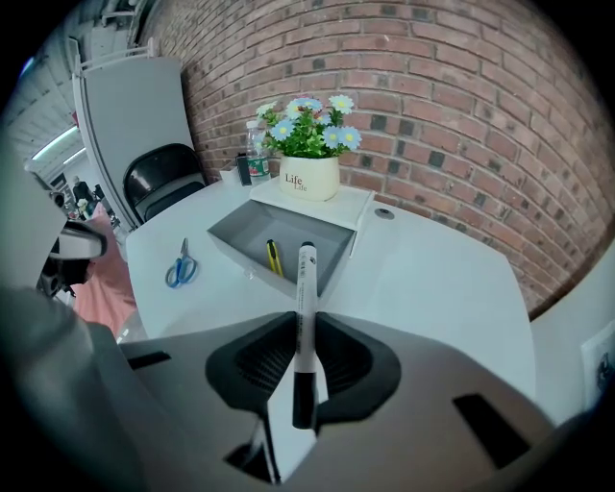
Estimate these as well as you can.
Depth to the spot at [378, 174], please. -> 0.402 metres or so.
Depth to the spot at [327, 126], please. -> 0.196 metres or so.
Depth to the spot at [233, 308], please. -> 0.194 metres or so.
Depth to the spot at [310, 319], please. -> 0.112 metres or so.
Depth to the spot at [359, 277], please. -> 0.236 metres or so.
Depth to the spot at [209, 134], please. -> 0.609 metres or so.
